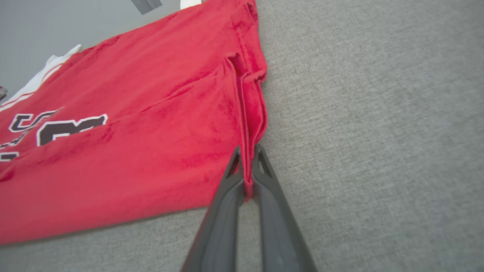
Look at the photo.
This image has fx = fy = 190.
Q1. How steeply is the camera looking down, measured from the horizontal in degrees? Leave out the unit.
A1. 61

